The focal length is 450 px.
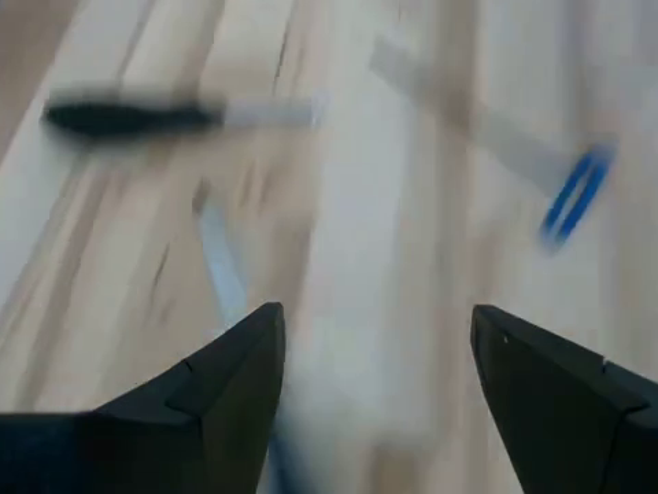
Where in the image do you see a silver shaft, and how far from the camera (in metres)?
[222,268], 0.239 metres

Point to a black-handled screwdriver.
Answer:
[122,118]

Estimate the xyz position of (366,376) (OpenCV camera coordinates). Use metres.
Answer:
(0.019, 0.066, 0.226)

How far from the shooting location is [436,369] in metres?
0.230

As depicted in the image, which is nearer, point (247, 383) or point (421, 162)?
point (247, 383)

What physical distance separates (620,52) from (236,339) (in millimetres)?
380

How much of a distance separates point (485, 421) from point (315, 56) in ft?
0.805

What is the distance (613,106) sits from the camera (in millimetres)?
309

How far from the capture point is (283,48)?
0.298 m

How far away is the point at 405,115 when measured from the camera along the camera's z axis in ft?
0.944

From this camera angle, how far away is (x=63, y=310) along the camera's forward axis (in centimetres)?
22.3

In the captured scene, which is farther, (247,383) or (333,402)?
(333,402)

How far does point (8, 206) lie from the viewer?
0.240 m

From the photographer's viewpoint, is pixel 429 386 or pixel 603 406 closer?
pixel 603 406

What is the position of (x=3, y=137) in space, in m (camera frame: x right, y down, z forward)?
(-0.185, -0.062, 0.254)

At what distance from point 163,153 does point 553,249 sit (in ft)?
0.780

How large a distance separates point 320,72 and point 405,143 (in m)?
0.075

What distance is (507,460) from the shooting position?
0.217m

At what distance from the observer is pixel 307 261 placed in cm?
24.5
